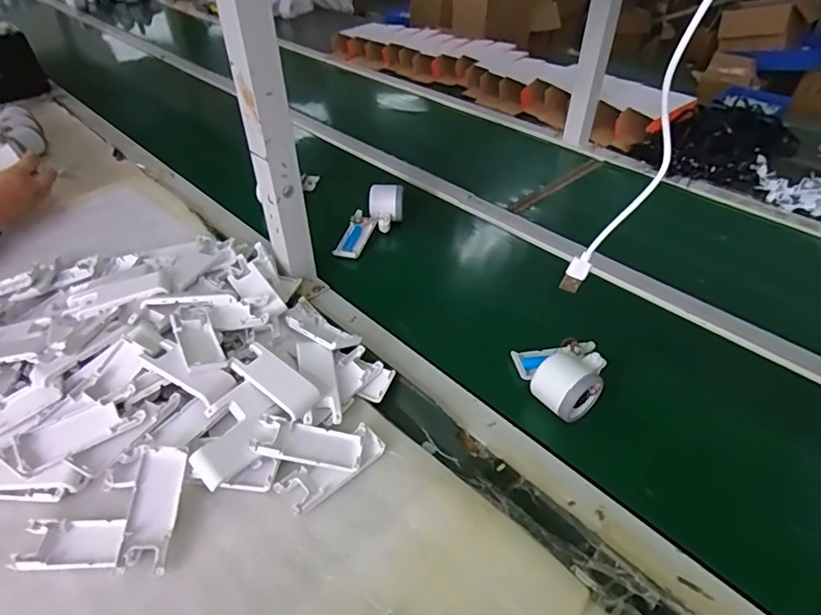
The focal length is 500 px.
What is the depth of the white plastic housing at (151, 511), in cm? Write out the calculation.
Opposite edges: (161, 447), (134, 564)
Actual size ≈ 10.5 cm
Size in pixels = √((161 - 134)² + (564 - 447)²) = 120 px
Depth = focal length × actual size / size in pixels = 500 × 10.5 / 120 = 43.8 cm
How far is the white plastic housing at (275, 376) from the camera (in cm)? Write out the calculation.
Opposite edges: (249, 346), (317, 403)
Actual size ≈ 9.0 cm
Size in pixels = √((317 - 249)² + (403 - 346)²) = 89 px
Depth = focal length × actual size / size in pixels = 500 × 9.0 / 89 = 50.6 cm
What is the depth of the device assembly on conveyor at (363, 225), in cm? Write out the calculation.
Opposite edges: (397, 184), (348, 258)
Actual size ≈ 14.1 cm
Size in pixels = √((397 - 348)² + (258 - 184)²) = 89 px
Depth = focal length × actual size / size in pixels = 500 × 14.1 / 89 = 79.2 cm
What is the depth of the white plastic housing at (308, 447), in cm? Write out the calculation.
Opposite edges: (256, 442), (359, 466)
Actual size ≈ 10.1 cm
Size in pixels = √((359 - 256)² + (466 - 442)²) = 106 px
Depth = focal length × actual size / size in pixels = 500 × 10.1 / 106 = 47.6 cm
